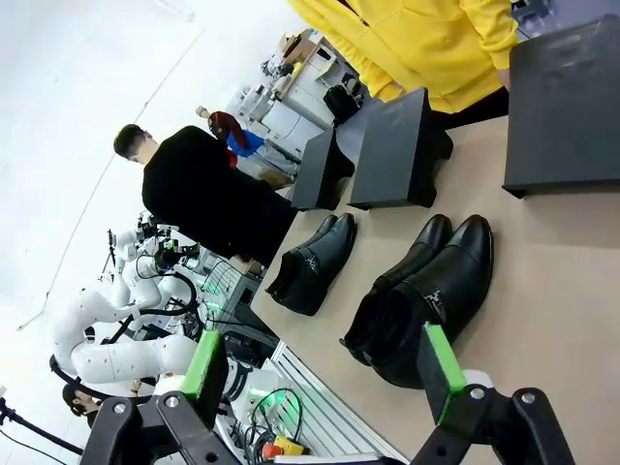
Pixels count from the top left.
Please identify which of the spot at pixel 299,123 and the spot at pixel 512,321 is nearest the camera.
The spot at pixel 512,321.
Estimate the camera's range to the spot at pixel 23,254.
3720mm.
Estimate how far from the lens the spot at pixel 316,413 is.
836mm.
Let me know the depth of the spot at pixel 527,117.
401mm.
